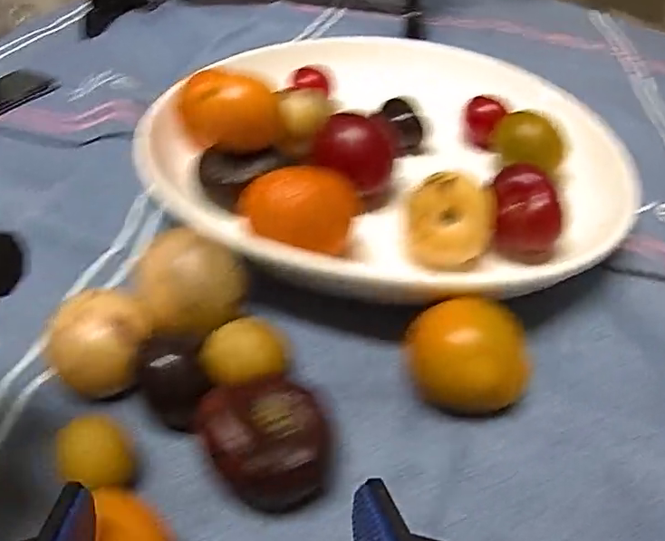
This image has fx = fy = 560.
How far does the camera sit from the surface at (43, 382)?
about 0.186 m
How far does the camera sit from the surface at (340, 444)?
about 0.173 m
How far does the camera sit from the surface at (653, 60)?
about 0.484 m
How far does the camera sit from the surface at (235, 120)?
about 0.233 m
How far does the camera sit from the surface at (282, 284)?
about 0.229 m
